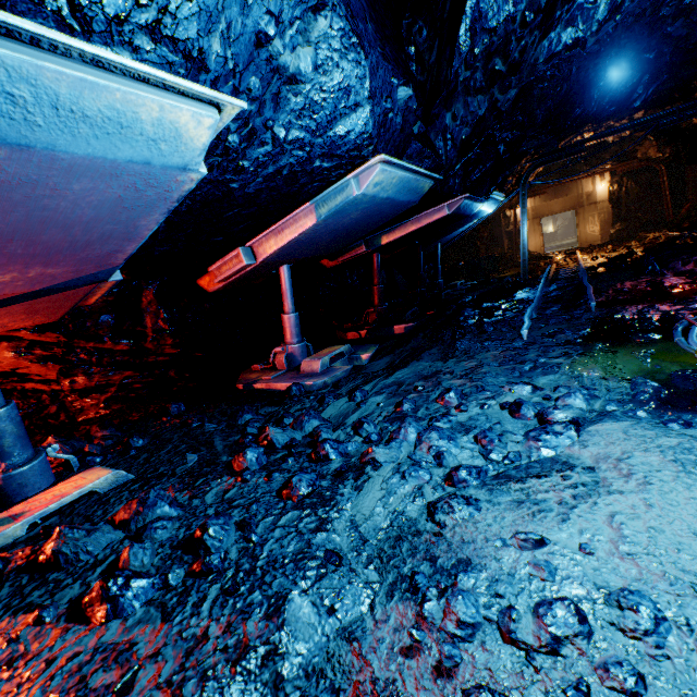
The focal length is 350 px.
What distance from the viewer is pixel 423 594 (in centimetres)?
138

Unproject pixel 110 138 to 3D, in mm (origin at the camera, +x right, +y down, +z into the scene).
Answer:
(-990, -872, 1449)

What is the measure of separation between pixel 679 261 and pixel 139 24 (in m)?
9.02

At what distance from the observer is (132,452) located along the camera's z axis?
3.13 m

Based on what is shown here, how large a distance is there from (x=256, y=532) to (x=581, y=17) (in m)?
5.47

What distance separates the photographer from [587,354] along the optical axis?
3721 mm

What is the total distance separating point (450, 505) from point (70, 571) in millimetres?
1971

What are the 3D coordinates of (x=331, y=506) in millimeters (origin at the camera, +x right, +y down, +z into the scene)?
(-97, 909, 1999)

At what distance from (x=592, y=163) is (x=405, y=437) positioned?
2175 cm

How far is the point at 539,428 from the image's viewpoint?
8.06ft

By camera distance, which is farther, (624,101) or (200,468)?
(624,101)

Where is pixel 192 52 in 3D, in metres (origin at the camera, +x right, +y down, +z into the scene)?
(-0.68, -1.28, 1.51)

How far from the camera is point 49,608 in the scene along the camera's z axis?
151 cm

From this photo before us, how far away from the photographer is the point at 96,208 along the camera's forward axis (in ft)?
5.96

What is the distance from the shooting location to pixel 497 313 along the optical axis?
6875mm

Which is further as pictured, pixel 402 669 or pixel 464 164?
pixel 464 164

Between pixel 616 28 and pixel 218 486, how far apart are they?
9.03 metres

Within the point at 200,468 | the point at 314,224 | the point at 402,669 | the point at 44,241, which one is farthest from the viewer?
the point at 314,224

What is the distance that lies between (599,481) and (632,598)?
753 millimetres

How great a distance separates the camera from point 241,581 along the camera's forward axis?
5.11ft

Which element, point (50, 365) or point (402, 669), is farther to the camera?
point (50, 365)

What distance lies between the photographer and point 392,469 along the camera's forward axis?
7.70ft

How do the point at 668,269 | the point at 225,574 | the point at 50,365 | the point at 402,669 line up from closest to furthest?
the point at 402,669 < the point at 225,574 < the point at 50,365 < the point at 668,269
